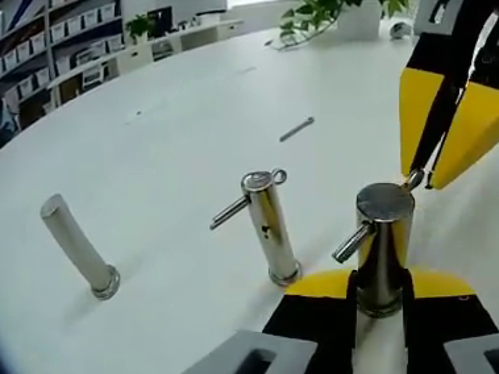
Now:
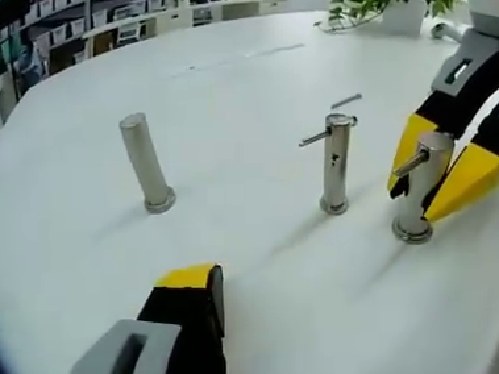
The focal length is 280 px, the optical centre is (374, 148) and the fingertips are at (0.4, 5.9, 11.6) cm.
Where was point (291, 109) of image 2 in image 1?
[242, 145]
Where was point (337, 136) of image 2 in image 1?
[260, 204]
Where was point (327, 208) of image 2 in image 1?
[278, 280]
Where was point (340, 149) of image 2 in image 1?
[267, 219]
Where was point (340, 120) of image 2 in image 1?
[259, 184]
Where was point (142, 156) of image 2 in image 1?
[72, 240]
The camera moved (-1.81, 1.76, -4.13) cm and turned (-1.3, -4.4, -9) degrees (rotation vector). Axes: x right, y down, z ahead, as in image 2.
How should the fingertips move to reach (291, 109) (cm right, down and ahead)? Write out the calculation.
In image 1: (242, 145)
Lens distortion: too large to triangulate
Estimated depth ~ 29.1 cm
Right of the camera ~ -9.0 cm
Down from the camera ~ -4.1 cm
Offset = (right, down, depth) - fingertips = (-9.0, -4.1, 29.1) - (0.4, 5.9, 11.6) = (-9.4, -10.0, 17.5) cm
Between the fingers? no
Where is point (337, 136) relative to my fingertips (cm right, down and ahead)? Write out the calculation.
In image 1: (260, 204)
Lens distortion: too large to triangulate
Estimated depth ~ 14.4 cm
Right of the camera = (x - centre x) * depth / focal length = (337 - 374) * 14.4 / 280 = -1.9 cm
Down from the camera = (y - centre y) * depth / focal length = (136 - 148) * 14.4 / 280 = -0.6 cm
Offset = (right, down, depth) - fingertips = (-1.9, -0.6, 14.4) - (0.4, 5.9, 11.6) = (-2.3, -6.5, 2.8) cm
Between the fingers? no
